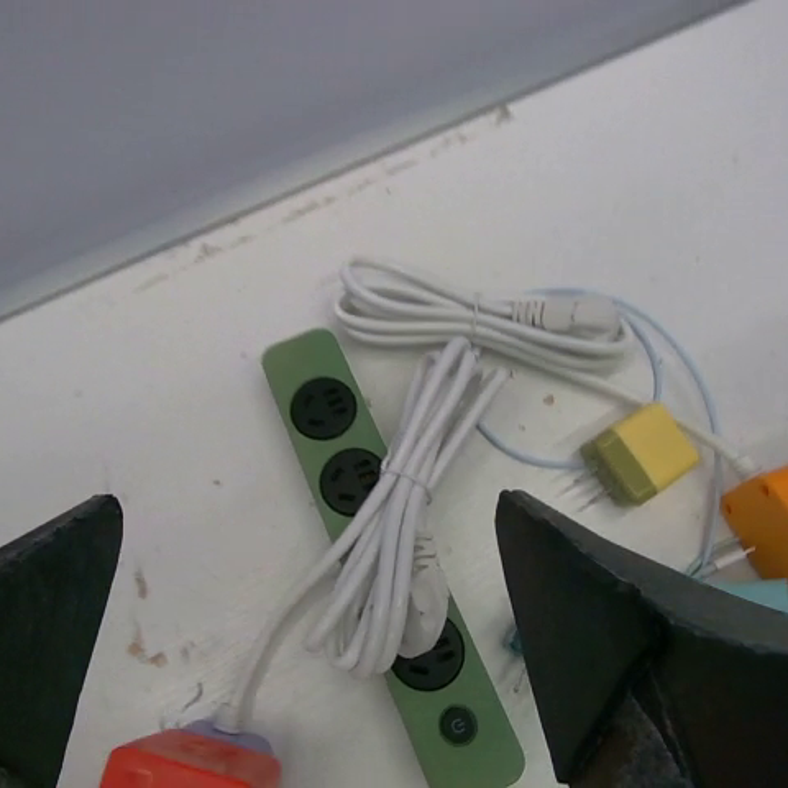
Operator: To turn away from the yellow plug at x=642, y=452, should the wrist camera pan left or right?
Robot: left
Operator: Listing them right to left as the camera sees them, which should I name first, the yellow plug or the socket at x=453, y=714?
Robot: the yellow plug
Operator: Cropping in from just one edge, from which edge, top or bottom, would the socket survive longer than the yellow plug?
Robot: top
